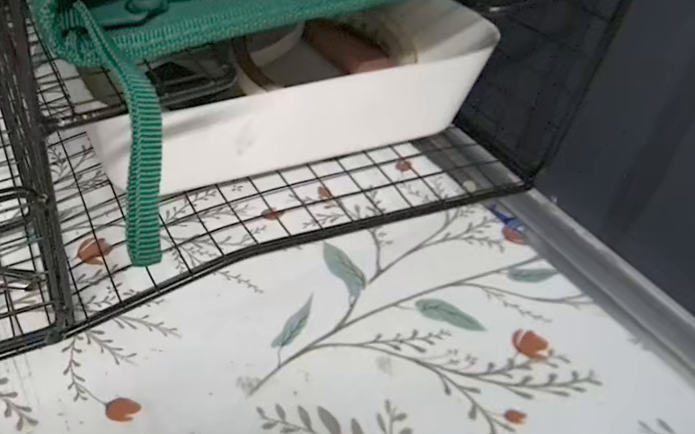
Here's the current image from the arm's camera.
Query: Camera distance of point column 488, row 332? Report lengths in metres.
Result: Its depth is about 0.262 meters.
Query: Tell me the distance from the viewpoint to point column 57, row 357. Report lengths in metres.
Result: That's 0.206 meters.
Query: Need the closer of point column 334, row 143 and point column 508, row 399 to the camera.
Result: Point column 508, row 399, by the look of it.
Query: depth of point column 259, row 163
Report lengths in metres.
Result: Estimated at 0.275 meters.
